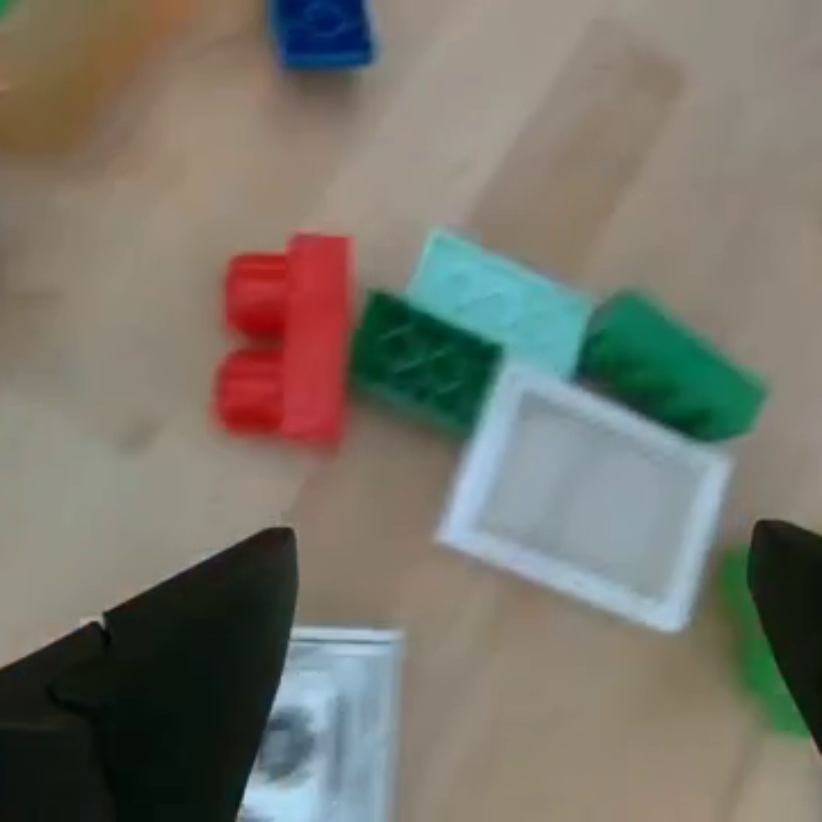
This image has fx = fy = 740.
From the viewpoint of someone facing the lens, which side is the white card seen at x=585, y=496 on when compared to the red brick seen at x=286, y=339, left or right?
Left
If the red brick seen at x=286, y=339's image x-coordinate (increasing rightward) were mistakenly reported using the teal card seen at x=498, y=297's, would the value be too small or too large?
Too large
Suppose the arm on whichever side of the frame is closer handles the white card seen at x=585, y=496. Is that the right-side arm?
Yes
